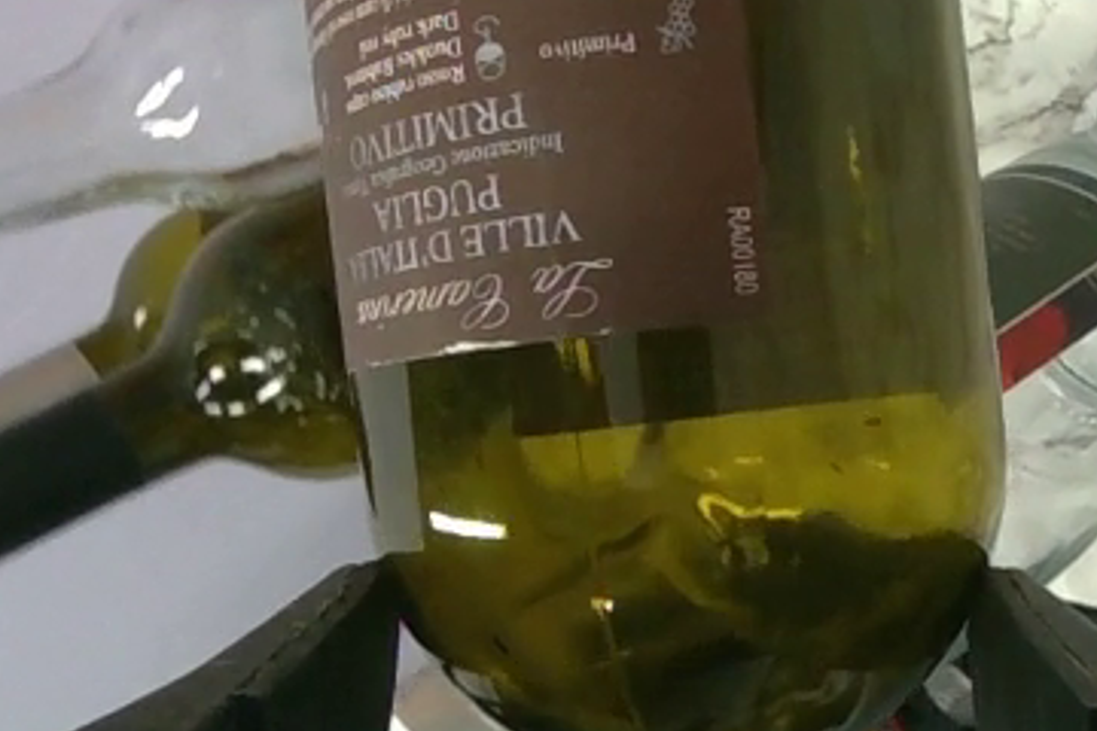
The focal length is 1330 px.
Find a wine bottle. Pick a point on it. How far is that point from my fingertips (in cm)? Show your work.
Where the fingertips would meet: at (695, 594), depth ≈ 14.9 cm
Wine bottle: at (656, 248), depth ≈ 12.2 cm
Forward = object depth - fingertip depth = 12.2 - 14.9 = -2.7 cm
Right of the fingertips ≈ -0.3 cm
Down from the fingertips ≈ -3.5 cm
Total distance = sqrt(forward^2 + right^2 + down^2) = sqrt((-2.7)^2 + (-0.3)^2 + (-3.5)^2) = 4.4 cm
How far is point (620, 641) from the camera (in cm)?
12.6
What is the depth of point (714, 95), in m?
0.122
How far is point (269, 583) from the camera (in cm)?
73.7
